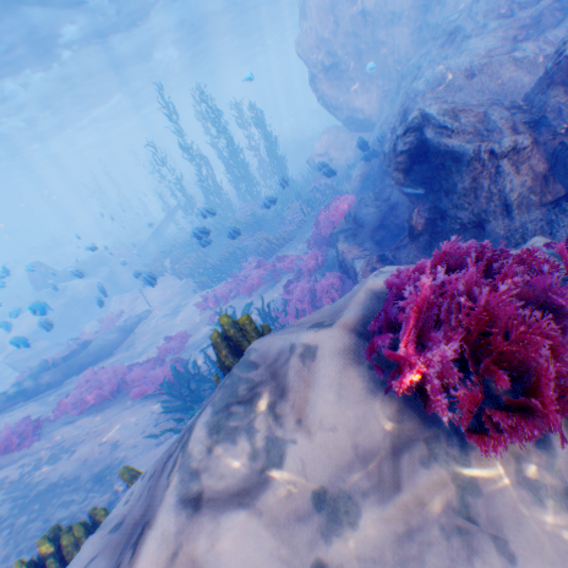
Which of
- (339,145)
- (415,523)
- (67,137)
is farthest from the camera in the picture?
(67,137)

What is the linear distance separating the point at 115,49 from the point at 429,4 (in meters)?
19.2

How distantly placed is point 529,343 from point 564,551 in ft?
3.65

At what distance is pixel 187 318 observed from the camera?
14.9 m

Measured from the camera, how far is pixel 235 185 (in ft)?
77.5

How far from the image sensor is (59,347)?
18.5 m

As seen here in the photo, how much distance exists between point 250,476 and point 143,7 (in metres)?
25.3

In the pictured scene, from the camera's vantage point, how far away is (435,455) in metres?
2.27

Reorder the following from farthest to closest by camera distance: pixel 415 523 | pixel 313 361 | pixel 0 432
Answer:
pixel 0 432, pixel 313 361, pixel 415 523

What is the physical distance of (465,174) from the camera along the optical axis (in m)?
5.28

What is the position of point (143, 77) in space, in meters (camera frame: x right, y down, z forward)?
(-12.05, -17.97, 34.18)

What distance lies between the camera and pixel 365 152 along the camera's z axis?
41.9 feet

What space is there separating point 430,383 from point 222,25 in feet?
114

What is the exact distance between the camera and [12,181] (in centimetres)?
5574

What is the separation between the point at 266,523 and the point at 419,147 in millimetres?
5898

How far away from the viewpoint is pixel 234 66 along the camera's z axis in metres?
48.4

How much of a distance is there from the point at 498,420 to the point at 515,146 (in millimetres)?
4298

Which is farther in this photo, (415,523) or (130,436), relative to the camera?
(130,436)

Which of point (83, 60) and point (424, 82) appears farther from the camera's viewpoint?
point (83, 60)

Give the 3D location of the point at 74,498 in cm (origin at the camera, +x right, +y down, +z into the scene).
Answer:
(-397, 408, 796)

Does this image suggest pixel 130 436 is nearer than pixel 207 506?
No

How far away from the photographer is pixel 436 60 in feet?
37.4

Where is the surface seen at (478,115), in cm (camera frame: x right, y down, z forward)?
(299, -259, 572)
